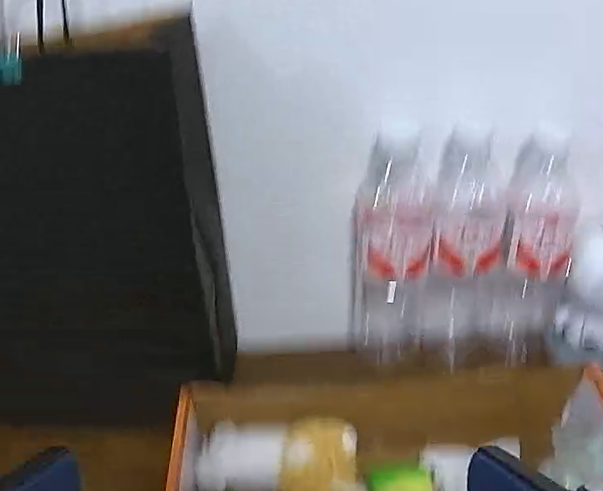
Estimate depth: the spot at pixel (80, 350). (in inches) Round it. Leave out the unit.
18

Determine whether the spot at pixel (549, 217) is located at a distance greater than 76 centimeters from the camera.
no

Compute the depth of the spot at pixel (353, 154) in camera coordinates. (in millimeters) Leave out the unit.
510

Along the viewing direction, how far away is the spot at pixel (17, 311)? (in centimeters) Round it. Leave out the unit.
45

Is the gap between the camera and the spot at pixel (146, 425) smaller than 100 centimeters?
yes

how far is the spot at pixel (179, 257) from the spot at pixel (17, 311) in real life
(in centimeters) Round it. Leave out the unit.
15

